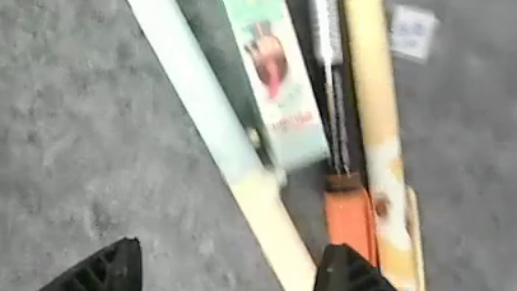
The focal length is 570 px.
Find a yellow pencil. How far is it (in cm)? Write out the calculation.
Position in the image: (399, 257)
Edge pixels: (358, 111), (397, 105)
Size in the image = sqrt((397 - 358)^2 + (111 - 105)^2) = 39 px
Real size: about 1.2 cm
Distance = focal length * real size / size in the image = 570 * 1.2 / 39 = 17.5 cm
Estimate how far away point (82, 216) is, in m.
0.178
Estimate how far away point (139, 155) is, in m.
0.177
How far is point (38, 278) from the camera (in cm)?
18.0
